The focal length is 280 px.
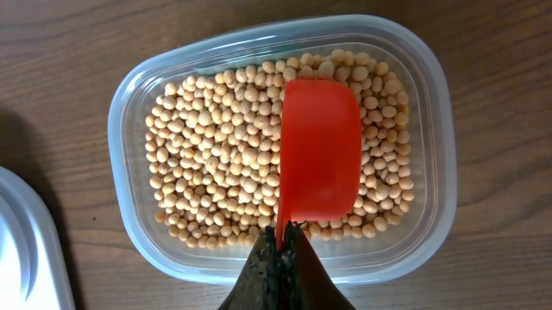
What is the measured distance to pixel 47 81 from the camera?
238 mm

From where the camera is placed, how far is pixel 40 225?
23.3 cm

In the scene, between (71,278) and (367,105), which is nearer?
(367,105)

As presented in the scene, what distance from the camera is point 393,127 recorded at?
0.437ft

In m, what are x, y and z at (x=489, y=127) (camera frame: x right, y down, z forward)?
(0.135, -0.016, 0.173)

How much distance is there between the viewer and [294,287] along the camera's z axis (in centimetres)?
6.1

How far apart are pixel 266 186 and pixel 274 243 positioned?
0.06 m

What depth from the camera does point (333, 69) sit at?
0.432ft

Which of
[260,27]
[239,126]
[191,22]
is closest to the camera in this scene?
[260,27]

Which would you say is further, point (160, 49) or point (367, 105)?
point (160, 49)

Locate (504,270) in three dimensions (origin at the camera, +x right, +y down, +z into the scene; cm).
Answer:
(14.9, 7.6, 17.9)

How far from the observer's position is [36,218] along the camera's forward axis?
232 millimetres

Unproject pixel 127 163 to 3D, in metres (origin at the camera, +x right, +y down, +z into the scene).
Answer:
(-0.077, 0.005, 0.146)

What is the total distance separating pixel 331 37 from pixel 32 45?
0.26 metres

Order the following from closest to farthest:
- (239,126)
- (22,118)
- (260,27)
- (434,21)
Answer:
1. (260,27)
2. (239,126)
3. (434,21)
4. (22,118)

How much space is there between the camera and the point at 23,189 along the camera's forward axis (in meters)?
0.24

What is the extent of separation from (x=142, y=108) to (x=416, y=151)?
0.445 feet

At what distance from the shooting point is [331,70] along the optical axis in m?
0.13

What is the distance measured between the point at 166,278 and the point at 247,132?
16.7cm

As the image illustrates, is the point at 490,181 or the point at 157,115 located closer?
the point at 157,115

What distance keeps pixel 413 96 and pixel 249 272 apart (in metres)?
0.10

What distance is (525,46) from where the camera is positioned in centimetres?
16.3

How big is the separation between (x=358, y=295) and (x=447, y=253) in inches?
2.65
